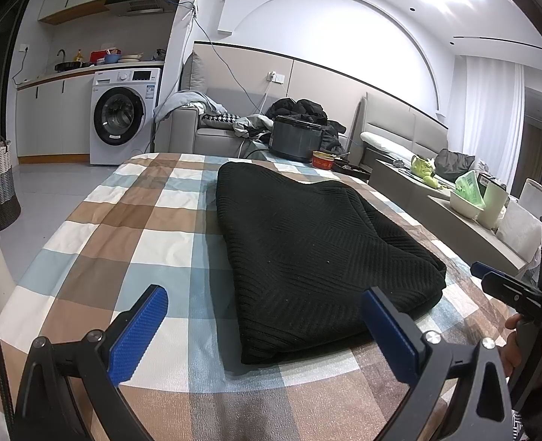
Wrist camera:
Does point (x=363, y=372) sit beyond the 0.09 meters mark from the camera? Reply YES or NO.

YES.

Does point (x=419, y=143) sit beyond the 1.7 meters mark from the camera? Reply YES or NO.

YES.

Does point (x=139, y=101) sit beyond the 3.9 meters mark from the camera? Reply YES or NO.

NO.

